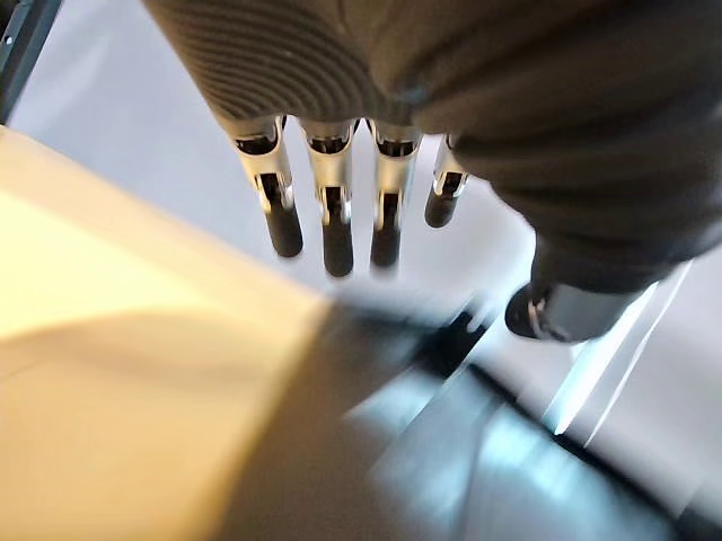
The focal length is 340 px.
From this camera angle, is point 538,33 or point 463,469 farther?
point 463,469

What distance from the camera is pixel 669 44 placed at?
0.105ft

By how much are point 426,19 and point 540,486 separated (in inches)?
4.98

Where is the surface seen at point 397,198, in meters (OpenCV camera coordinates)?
(0.011, -0.033, 0.136)

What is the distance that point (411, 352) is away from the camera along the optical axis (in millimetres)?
111

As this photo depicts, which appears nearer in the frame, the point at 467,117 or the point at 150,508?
the point at 467,117

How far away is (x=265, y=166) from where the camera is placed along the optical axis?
0.097 m

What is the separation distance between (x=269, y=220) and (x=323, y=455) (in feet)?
0.288

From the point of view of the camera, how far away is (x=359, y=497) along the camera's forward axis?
0.291 ft

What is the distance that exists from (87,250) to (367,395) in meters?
0.223

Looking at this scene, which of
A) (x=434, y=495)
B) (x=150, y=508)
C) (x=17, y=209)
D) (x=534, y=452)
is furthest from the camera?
(x=17, y=209)

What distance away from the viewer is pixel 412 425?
104 mm

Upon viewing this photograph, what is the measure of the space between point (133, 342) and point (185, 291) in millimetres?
52

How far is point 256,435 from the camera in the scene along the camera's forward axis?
10.9 centimetres

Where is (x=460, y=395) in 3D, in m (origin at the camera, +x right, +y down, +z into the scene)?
(0.030, 0.038, 0.112)

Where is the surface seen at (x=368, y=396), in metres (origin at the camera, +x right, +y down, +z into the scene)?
(0.000, 0.035, 0.104)

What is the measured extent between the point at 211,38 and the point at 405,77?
4.2 cm

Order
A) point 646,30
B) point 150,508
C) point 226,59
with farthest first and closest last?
point 150,508 → point 226,59 → point 646,30

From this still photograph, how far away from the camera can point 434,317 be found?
0.121m

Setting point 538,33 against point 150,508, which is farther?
point 150,508

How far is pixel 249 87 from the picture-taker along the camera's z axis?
7.4cm

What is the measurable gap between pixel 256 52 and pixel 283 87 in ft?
0.039

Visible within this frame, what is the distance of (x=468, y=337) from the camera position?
116mm
